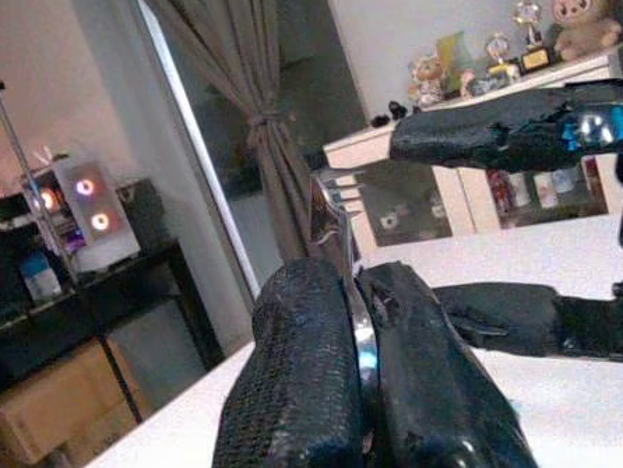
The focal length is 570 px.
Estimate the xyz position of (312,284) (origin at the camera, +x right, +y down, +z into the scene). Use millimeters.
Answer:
(0, 7, 78)

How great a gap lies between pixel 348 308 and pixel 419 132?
10.0cm

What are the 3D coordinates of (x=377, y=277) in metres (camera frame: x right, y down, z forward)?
(0.010, 0.007, 0.087)

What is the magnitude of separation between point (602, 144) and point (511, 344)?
0.069 metres

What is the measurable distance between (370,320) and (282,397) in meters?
0.020

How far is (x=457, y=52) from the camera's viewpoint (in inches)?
51.65

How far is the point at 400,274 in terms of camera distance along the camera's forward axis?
0.087 meters

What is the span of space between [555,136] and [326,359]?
0.383 feet

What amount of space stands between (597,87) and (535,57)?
1.108m

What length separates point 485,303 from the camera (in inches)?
7.47

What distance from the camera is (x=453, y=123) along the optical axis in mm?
164

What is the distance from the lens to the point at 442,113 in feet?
0.555

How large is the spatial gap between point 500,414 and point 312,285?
0.029 metres

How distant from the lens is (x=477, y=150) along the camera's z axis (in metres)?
0.160

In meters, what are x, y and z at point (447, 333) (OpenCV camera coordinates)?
(0.017, 0.012, 0.070)

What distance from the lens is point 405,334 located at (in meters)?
0.071

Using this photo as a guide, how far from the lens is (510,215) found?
1.197m

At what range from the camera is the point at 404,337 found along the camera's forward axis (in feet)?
0.232
